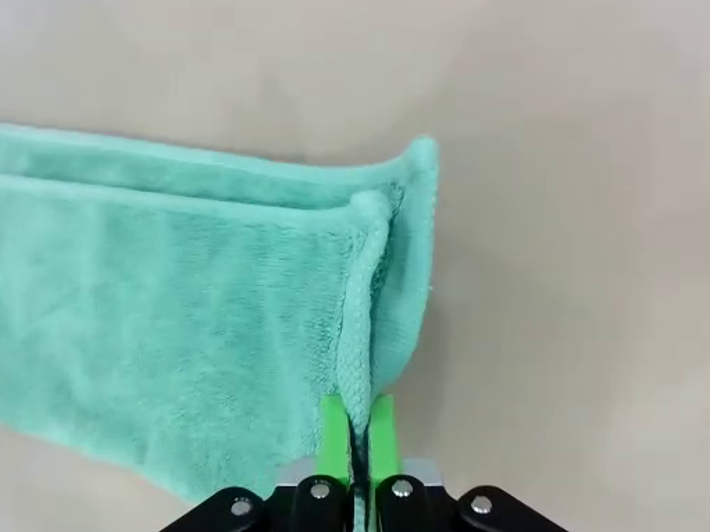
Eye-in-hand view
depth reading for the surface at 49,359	9.0 in.
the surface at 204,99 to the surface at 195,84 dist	0.4 in.
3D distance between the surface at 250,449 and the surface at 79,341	4.0 in.
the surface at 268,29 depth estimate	9.1 in.
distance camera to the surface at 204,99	9.3 in.
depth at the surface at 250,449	8.7 in.
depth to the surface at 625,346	9.6 in.
